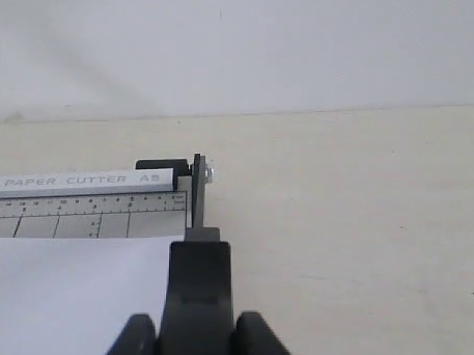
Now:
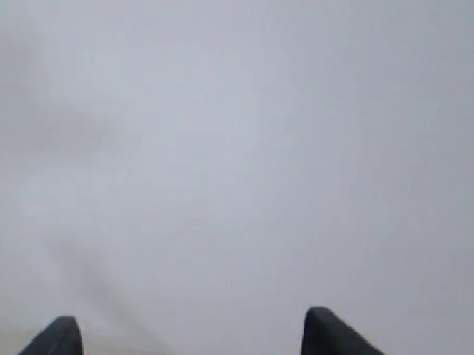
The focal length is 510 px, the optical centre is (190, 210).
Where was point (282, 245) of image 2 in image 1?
out of view
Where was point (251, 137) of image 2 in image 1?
out of view
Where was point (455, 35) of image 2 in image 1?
out of view
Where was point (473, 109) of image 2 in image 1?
out of view
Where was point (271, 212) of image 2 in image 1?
out of view
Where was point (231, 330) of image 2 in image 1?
[227, 67]
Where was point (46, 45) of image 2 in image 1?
out of view
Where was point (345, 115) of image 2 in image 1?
out of view
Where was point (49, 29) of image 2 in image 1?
out of view
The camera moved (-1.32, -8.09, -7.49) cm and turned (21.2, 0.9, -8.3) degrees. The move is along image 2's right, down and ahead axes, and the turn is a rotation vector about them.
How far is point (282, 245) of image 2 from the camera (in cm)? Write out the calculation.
Same point in image 1: out of view, so can't triangulate
Depth by eye ≈ 53.0 cm
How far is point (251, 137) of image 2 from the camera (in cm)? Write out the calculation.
Same point in image 1: out of view, so can't triangulate
Depth by eye ≈ 48.9 cm
